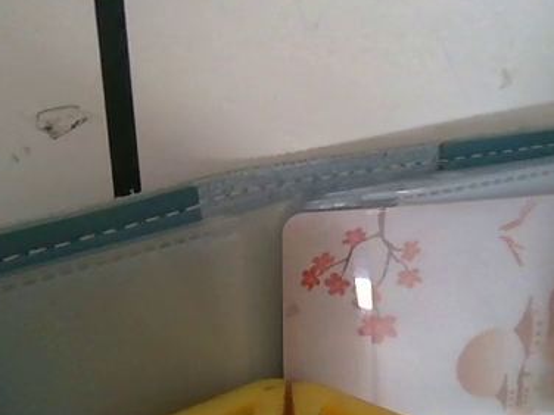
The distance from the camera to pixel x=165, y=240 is 0.087m.
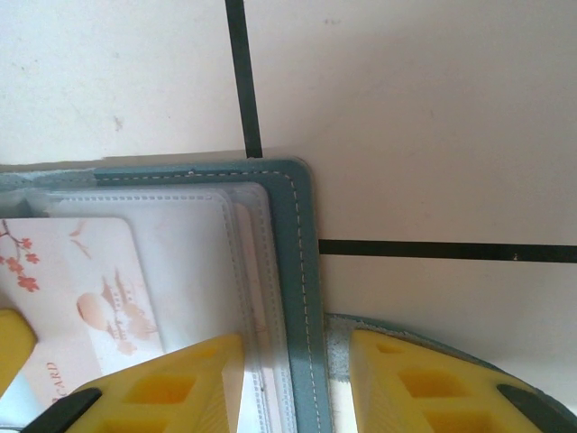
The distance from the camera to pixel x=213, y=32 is 0.072m.
